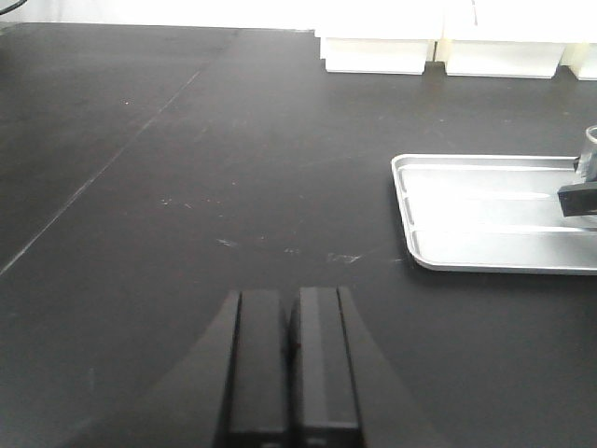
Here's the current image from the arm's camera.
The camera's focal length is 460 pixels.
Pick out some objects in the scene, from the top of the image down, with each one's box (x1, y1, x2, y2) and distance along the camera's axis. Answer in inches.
white plastic bin: [316, 0, 443, 75], 22.3 in
white plastic bin: [436, 0, 578, 78], 21.4 in
white plastic bin: [562, 0, 597, 80], 22.3 in
silver metal tray: [392, 155, 597, 274], 13.8 in

